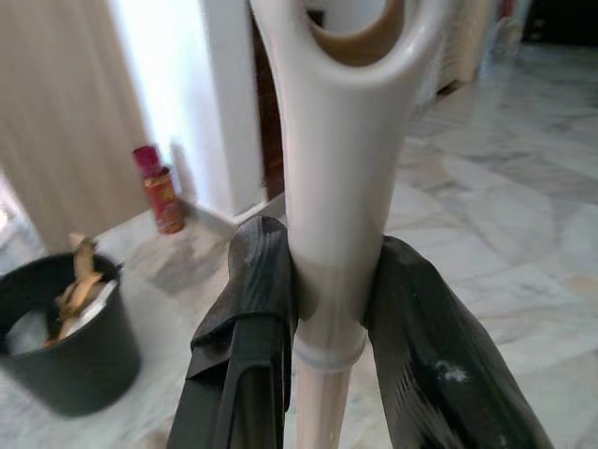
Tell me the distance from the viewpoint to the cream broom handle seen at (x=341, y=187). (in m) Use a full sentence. The cream broom handle seen at (x=341, y=187) has a depth from the camera of 0.067 m.
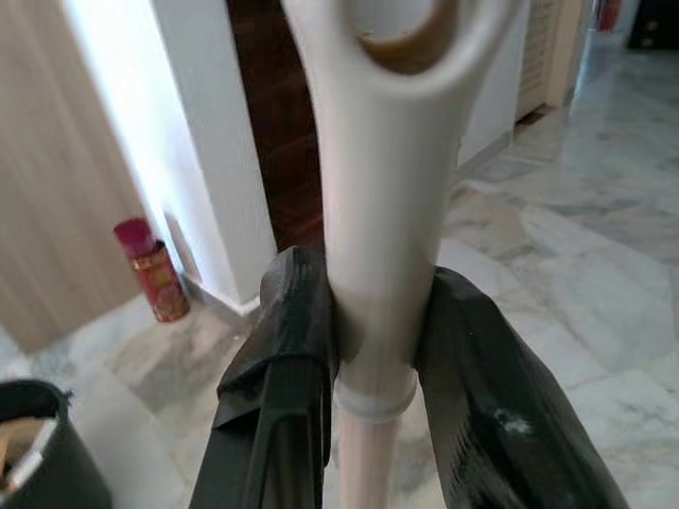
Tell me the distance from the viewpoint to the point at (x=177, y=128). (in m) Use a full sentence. The point at (x=177, y=128) has a depth from the camera of 0.890 m.
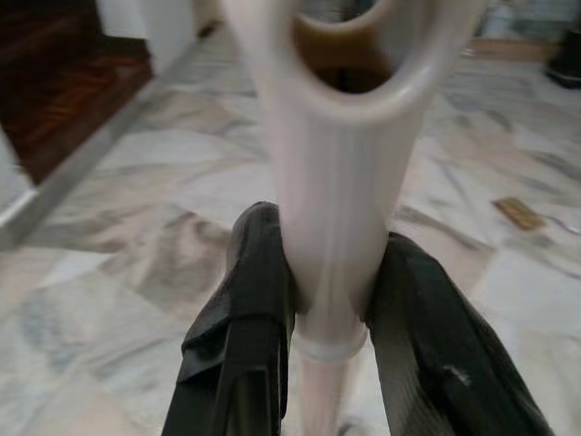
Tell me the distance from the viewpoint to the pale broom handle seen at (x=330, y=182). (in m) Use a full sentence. The pale broom handle seen at (x=330, y=182) has a depth from the camera of 0.062 m.
